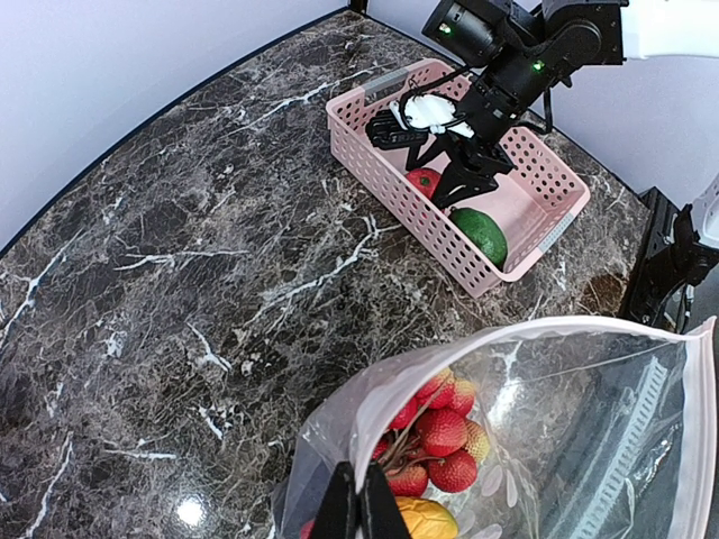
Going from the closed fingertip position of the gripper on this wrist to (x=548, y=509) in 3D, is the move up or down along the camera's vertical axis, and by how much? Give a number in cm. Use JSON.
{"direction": "down", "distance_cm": 9.6}

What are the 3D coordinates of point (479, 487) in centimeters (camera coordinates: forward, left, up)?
(20.9, -8.2, -13.7)

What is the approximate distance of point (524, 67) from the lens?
0.918ft

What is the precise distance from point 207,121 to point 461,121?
36.6 cm

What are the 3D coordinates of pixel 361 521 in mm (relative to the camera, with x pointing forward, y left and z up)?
(72, -2, -55)

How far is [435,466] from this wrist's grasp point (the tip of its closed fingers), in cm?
11.6

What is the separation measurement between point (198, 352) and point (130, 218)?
202mm

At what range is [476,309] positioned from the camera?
432 millimetres

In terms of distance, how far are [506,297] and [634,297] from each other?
0.729 ft

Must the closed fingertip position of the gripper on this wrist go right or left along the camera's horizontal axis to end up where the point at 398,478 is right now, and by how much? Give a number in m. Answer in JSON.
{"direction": "right", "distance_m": 0.023}

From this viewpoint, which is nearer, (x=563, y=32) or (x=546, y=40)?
(x=563, y=32)

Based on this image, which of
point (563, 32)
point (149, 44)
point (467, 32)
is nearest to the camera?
point (563, 32)

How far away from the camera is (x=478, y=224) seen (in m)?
0.40

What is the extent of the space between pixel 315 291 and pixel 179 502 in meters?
0.27

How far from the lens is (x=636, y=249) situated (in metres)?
0.50

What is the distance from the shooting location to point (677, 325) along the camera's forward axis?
1.440ft

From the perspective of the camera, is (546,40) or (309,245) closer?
(546,40)

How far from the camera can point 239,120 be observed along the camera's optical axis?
1.688 ft

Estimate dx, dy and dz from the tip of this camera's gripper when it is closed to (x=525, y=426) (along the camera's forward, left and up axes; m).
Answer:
(0.105, -0.100, -0.037)

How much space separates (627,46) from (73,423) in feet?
2.11

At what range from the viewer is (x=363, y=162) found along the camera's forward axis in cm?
44.1

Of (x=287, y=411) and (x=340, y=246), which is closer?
(x=287, y=411)

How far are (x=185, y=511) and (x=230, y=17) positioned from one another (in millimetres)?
685

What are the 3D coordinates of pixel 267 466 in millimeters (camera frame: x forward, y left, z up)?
(344, 82, -194)

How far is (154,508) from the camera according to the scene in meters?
0.31

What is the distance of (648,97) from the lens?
469 millimetres

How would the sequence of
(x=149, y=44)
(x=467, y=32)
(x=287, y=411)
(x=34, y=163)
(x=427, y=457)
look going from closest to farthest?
(x=427, y=457)
(x=467, y=32)
(x=287, y=411)
(x=34, y=163)
(x=149, y=44)
